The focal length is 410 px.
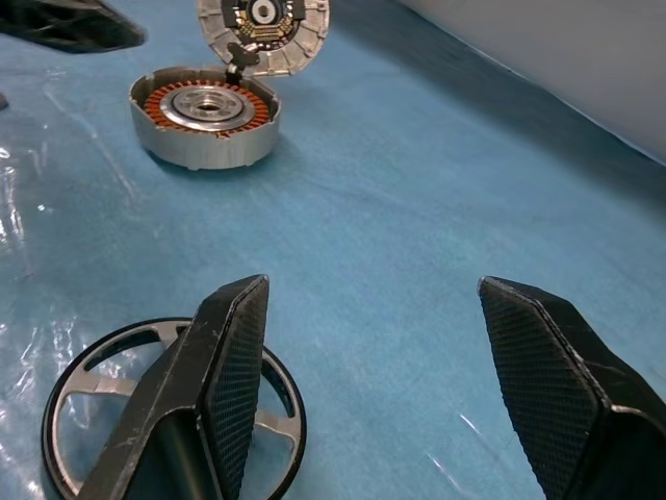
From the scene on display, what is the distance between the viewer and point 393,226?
0.27m

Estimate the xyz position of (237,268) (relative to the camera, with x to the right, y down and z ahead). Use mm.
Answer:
(-48, 9, 219)

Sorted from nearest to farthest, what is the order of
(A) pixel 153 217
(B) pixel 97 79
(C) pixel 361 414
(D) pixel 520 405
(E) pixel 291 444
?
(D) pixel 520 405, (E) pixel 291 444, (C) pixel 361 414, (A) pixel 153 217, (B) pixel 97 79

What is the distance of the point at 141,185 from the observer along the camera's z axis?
0.25 m

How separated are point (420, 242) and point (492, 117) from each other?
0.22 meters

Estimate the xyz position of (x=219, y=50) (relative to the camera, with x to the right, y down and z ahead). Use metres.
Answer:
(-0.080, -0.147, 0.298)

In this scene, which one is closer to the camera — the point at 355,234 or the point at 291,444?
the point at 291,444

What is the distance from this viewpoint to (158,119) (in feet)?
0.85

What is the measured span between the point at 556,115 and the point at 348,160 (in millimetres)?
284

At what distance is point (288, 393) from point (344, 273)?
8.1cm

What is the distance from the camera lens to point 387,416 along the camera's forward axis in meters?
0.18

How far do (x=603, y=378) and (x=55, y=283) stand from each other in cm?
20.8

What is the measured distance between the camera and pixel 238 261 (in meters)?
0.22

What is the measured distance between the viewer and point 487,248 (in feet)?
0.87

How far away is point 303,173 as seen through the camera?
0.29 meters

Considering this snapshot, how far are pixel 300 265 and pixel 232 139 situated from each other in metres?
0.09

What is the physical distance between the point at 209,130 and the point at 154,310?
123 millimetres

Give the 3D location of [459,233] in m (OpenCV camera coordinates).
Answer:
(0.087, -0.012, 0.271)

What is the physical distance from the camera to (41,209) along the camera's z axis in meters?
0.21

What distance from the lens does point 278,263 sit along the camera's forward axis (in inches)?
8.95

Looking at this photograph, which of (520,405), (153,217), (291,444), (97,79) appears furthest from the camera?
(97,79)

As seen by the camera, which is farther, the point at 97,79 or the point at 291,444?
the point at 97,79

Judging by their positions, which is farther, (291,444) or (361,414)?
(361,414)
